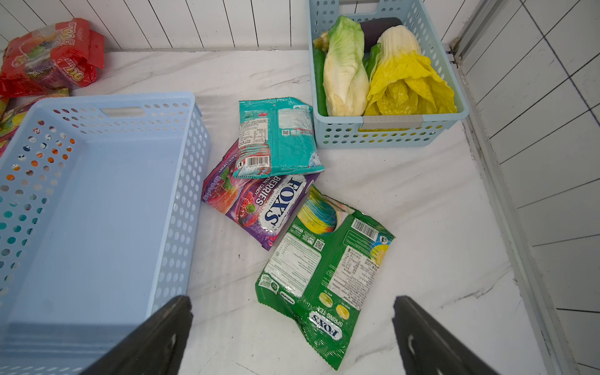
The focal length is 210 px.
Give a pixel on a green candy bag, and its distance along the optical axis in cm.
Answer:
(324, 276), 27.2 cm

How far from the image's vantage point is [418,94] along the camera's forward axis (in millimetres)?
303

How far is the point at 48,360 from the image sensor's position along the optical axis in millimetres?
244

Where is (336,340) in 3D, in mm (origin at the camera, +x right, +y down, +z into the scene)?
(54, 171, 251)

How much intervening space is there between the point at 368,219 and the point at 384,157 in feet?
0.388

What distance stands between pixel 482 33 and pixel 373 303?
541 mm

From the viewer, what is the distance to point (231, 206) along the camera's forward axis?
0.312m

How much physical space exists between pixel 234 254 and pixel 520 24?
1.953 ft

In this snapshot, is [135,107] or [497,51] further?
[497,51]

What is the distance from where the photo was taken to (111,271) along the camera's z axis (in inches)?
11.54

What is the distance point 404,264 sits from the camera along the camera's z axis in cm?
29.4

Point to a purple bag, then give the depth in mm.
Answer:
(260, 207), 306 mm

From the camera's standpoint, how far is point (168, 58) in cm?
46.8

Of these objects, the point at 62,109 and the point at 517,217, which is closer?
the point at 62,109

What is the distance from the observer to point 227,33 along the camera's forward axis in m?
0.484

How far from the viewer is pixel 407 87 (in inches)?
12.33

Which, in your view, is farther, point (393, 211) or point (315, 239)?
point (393, 211)

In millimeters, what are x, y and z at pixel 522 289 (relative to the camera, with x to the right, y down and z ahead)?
(314, 128, 284)

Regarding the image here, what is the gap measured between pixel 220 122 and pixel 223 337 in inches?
12.77
